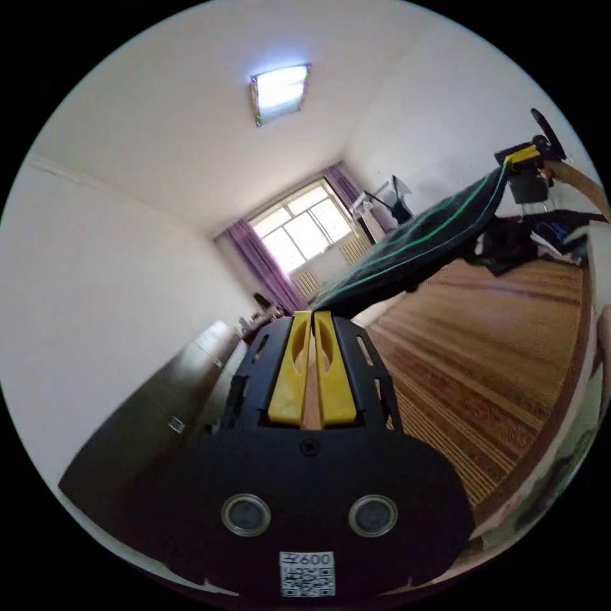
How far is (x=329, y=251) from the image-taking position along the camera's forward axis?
213.23 inches

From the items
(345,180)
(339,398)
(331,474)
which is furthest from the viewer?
(345,180)

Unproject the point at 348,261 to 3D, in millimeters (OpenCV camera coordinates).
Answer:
(1176, -1528, 5209)

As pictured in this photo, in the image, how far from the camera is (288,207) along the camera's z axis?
5238mm

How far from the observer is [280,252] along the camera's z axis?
5.404 metres

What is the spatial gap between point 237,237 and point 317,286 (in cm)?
286.8

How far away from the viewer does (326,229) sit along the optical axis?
5.434 meters

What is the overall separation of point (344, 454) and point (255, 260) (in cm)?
552.2

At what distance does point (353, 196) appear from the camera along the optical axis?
16.633 ft

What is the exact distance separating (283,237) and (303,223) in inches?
31.50

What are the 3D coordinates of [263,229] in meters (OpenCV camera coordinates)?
(-1.428, -2.613, 5.263)

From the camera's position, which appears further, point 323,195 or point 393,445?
point 323,195

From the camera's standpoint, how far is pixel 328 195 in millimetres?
5269

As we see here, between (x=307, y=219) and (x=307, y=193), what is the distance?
0.963 metres

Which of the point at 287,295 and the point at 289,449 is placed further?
the point at 287,295

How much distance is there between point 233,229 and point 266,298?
92.97 inches

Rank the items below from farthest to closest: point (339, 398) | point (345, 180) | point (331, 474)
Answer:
point (345, 180), point (339, 398), point (331, 474)

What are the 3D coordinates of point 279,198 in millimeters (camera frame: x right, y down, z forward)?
(-943, -3560, 4999)

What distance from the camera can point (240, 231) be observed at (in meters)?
4.945

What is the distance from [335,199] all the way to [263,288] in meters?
3.743

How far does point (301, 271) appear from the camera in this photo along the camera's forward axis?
5.493 meters

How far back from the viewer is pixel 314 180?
16.211 ft

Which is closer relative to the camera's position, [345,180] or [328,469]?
[328,469]
